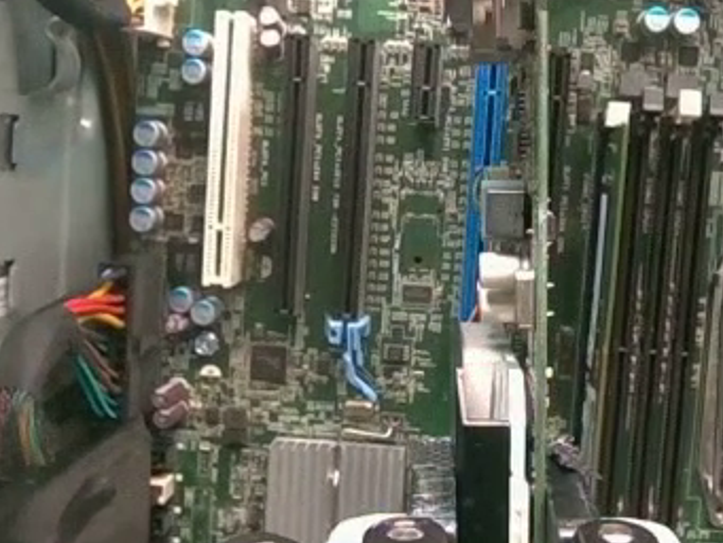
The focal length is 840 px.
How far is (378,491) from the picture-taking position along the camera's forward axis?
282 mm

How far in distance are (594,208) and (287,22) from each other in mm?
116

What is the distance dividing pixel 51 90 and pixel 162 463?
0.412 feet

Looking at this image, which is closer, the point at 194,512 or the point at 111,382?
the point at 111,382

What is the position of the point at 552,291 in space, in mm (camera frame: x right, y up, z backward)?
(62, -7, -269)

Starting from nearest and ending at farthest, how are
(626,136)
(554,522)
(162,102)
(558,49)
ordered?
1. (554,522)
2. (626,136)
3. (558,49)
4. (162,102)

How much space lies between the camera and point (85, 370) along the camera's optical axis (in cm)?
25.2

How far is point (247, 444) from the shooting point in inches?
11.37

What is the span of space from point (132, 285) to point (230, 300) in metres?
0.033

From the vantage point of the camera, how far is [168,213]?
0.282m

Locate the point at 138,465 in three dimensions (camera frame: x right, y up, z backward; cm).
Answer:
(-6.6, -5.8, -26.4)

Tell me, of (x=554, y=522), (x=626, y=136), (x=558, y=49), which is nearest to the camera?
(x=554, y=522)

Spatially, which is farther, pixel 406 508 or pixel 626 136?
pixel 406 508

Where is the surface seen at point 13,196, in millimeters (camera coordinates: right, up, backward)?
(-91, 20, -230)

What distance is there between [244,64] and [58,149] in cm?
6.0

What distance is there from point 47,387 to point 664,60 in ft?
0.667

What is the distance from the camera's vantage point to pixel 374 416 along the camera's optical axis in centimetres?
28.2

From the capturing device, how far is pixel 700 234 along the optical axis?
0.256m

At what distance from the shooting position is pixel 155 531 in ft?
0.959

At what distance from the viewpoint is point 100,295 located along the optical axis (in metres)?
0.256

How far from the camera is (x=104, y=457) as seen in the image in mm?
243

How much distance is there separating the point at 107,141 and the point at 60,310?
6.6cm
